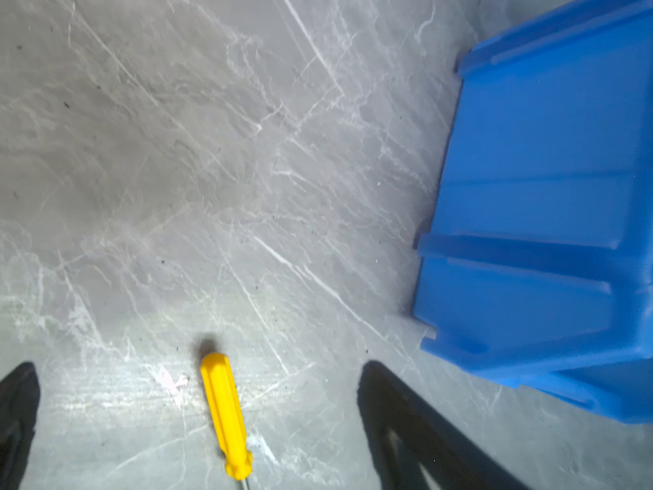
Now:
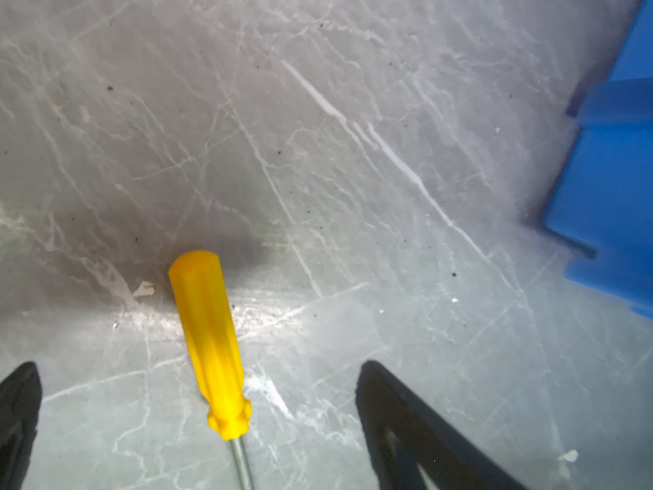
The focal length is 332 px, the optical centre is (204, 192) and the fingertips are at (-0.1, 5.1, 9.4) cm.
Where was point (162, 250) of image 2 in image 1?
[192, 354]
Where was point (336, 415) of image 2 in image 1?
[306, 459]
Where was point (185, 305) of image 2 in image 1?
[210, 386]
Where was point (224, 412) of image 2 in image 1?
[236, 459]
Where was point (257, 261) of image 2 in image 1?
[248, 355]
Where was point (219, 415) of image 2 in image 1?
[233, 462]
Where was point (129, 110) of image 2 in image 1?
[173, 272]
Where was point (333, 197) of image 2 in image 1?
[289, 310]
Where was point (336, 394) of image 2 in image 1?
[305, 443]
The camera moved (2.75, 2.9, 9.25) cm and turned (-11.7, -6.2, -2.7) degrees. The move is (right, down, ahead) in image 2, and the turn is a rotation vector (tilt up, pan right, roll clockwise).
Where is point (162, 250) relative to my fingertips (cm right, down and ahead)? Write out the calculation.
Match in image 1: (192, 354)
Lens distortion: small
Corrected for the turn = (192, 354) rotated by (11.7, 6.2, 2.7) degrees = (222, 277)
Disparity in x = 222 − 162 = 60 px
Pixels from centre = 222 − 204 = 18 px
Depth = (focal length × move right − pixels from centre × move ahead) / disparity = (332 × 2.75 − 18 × 9.25) / 60 = (913 − 166.5) / 60 = 746.5 / 60 = 12.4 cm
Right of the camera ≈ -1.6 cm
Down from the camera ≈ 2.0 cm
From the fingertips = (right, down, depth) − fingertips = (-1.6, 2.0, 12.4) − (-0.1, 5.1, 9.4) = (-1.5, -3.1, 3.0) cm
Would closing now pinch that exact spot? no
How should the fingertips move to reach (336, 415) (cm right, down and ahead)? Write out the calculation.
Match in image 1: (306, 459)
Lens distortion: small, but non-square pixels can throw off triangulation
Estimated depth ≈ 14.7 cm
Right of the camera ≈ 5.9 cm
Down from the camera ≈ 9.3 cm
From the fingertips = (right, down, depth) − fingertips = (5.9, 9.3, 14.7) − (-0.1, 5.1, 9.4) = (6.0, 4.2, 5.3) cm
Would closing now pinch that exact spot? no
